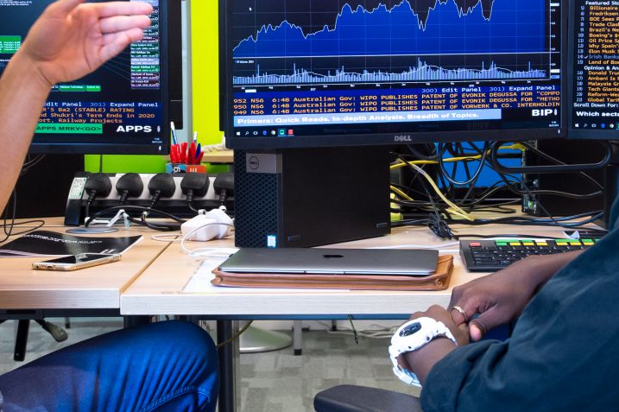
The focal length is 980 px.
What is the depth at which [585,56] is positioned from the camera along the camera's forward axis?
194cm

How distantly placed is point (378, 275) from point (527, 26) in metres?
0.66

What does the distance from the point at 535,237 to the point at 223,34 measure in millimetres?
757

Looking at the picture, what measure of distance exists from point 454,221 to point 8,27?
1.02 metres

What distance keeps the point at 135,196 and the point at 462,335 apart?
1.22m

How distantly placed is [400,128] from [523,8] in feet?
1.12

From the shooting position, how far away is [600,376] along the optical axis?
89 cm

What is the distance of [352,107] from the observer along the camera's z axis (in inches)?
74.5

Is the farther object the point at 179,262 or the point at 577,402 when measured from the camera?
the point at 179,262

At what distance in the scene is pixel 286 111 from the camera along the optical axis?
187 centimetres

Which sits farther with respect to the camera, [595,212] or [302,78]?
[595,212]

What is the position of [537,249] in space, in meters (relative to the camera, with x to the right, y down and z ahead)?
(0.40, 0.07, 1.74)

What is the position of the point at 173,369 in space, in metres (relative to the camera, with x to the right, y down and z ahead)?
(-0.22, 0.27, 1.62)

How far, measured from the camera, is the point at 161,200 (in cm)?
231

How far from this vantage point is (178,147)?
2734mm

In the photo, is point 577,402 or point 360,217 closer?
point 577,402

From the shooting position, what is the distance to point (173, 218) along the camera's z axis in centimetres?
219

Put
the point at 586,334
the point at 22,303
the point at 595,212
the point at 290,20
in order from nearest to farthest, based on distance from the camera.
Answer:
the point at 586,334 → the point at 22,303 → the point at 290,20 → the point at 595,212

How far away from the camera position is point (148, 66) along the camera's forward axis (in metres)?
1.93

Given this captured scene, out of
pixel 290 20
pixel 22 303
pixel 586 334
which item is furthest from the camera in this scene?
pixel 290 20

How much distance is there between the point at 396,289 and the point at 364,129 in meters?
0.45

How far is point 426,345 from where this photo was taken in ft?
3.96

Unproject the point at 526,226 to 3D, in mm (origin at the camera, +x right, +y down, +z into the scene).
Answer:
(459, 42, 2101)
